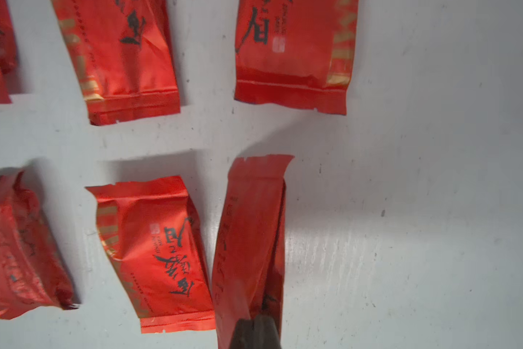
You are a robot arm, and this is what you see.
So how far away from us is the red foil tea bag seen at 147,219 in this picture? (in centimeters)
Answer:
Approx. 12.9 cm
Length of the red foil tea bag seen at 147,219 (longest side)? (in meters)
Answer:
Approx. 0.094 m
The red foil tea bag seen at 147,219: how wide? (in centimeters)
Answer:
Approx. 5.0 cm
